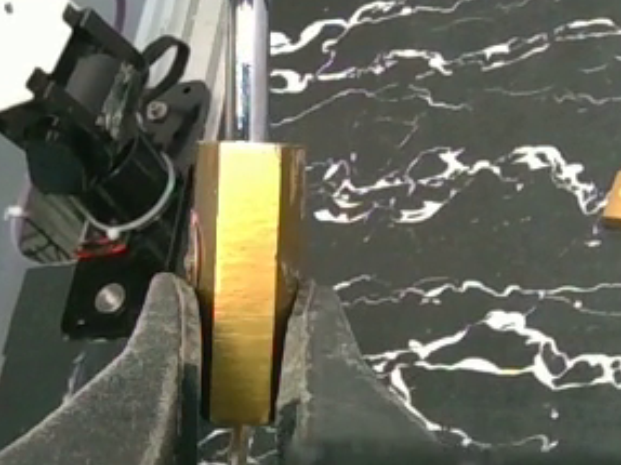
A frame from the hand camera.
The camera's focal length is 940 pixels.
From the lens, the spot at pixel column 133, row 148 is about 576mm away.
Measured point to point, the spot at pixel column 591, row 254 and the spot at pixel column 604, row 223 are 19mm apart.
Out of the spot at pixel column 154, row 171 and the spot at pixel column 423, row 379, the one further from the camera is the spot at pixel column 154, row 171.
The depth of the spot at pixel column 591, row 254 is 502mm.
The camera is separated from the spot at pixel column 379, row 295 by 533mm.
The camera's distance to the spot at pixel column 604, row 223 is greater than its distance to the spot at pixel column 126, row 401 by 412mm.
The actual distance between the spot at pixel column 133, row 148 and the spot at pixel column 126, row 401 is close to 493mm.
